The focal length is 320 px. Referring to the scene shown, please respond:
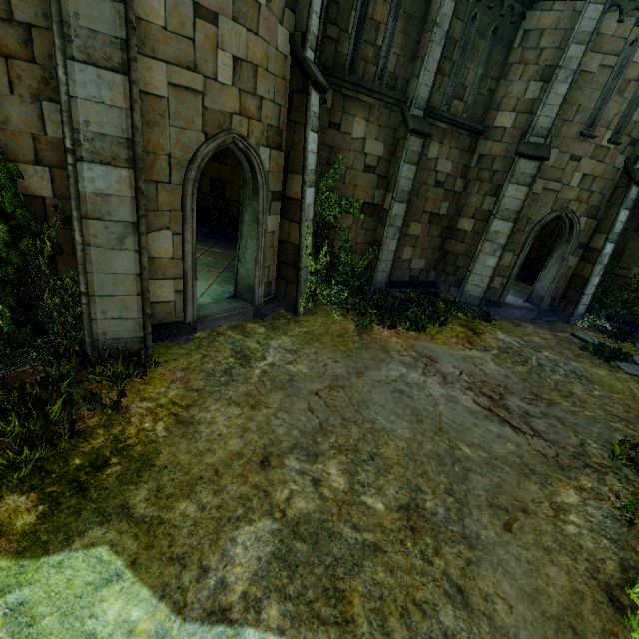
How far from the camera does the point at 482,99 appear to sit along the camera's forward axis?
10773mm

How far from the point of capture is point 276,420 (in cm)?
514

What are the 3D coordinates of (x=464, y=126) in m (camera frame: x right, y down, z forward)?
(4.92, -6.54, 10.82)

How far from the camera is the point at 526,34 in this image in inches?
395

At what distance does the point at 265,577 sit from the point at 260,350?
4309 millimetres

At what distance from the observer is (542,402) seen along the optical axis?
707 cm

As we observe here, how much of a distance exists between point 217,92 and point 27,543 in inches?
264

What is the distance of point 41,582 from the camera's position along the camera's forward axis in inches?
113

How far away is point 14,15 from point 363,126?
24.9 ft

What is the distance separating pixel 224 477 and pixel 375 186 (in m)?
9.37

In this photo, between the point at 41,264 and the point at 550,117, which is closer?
the point at 41,264

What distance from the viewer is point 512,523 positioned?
425 cm

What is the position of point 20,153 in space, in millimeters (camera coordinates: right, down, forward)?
(-4442, -2469, 4746)

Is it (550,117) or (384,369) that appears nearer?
(384,369)

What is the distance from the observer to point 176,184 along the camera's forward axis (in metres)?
5.71

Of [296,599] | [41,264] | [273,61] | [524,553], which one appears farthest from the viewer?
[273,61]

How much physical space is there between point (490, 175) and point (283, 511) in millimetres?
12581

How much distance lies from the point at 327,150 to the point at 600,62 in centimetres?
874

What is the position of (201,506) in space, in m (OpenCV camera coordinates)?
(-1.38, 2.18, 3.73)

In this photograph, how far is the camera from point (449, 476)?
15.8ft

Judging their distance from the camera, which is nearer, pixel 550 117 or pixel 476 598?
pixel 476 598

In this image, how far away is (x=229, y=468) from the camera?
166 inches

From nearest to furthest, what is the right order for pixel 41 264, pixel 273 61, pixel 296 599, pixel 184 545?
pixel 296 599, pixel 184 545, pixel 41 264, pixel 273 61
